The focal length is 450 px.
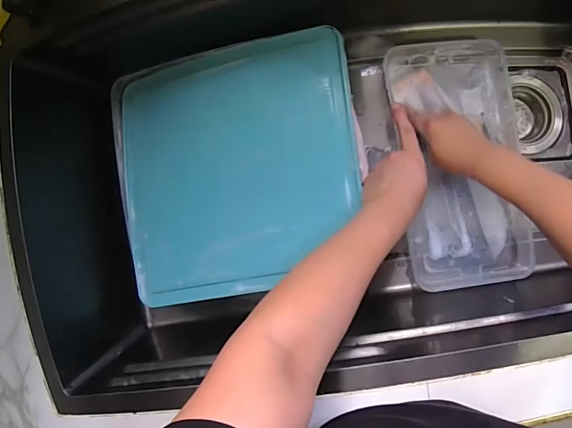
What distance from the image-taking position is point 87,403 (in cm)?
41.0

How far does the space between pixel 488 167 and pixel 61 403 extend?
1.677 feet

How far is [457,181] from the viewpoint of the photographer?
0.531m

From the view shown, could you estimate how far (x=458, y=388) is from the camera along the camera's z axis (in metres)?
0.342

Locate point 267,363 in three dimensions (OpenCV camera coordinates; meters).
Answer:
(-0.013, 0.089, 0.265)

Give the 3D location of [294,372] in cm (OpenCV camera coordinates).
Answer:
(0.4, 10.0, 27.7)

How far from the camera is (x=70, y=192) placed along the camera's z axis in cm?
58.2

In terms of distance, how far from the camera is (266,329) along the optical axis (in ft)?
0.940

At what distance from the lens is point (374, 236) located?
390 mm

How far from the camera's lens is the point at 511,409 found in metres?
0.331

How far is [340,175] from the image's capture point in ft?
1.637

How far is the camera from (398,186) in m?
0.455

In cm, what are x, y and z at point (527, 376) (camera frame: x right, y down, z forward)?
(20.6, 13.8, 33.3)
